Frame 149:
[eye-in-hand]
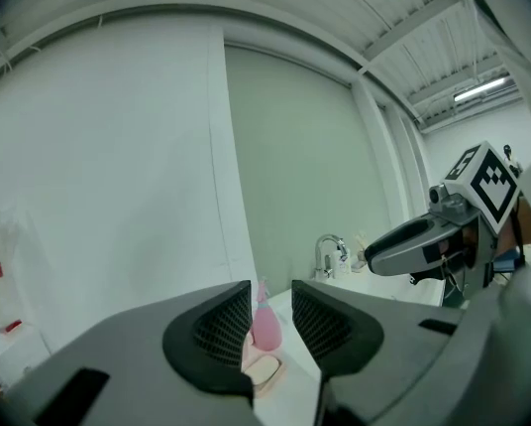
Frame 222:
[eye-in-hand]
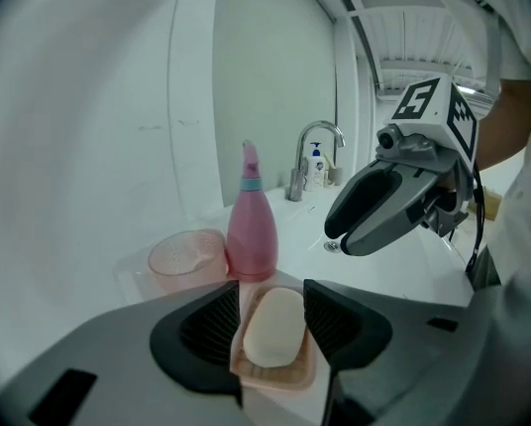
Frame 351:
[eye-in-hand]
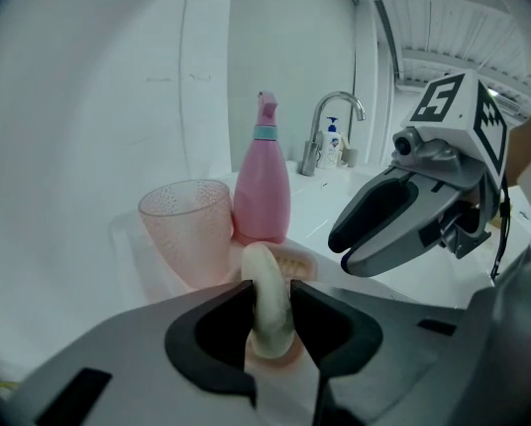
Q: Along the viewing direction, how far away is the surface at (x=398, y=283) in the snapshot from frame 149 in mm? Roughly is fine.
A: ~515 mm
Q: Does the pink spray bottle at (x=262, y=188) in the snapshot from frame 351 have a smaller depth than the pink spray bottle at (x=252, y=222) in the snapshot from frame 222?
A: Yes
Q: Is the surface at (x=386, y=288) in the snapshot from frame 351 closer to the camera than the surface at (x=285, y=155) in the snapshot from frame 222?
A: Yes
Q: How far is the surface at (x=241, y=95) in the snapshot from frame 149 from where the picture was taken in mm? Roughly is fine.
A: ~807 mm
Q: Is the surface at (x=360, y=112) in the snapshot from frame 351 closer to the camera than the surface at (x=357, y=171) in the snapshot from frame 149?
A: Yes
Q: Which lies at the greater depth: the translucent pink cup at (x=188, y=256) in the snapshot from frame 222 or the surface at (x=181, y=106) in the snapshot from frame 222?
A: The surface at (x=181, y=106) in the snapshot from frame 222
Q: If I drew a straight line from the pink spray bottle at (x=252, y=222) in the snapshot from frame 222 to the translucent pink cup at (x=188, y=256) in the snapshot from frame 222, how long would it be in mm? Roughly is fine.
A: ~94 mm
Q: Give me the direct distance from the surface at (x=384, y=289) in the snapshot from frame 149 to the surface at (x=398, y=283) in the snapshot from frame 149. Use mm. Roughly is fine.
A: ~74 mm
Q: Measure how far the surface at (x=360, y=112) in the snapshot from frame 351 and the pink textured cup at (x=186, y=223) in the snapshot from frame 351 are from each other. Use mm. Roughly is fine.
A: ~467 mm
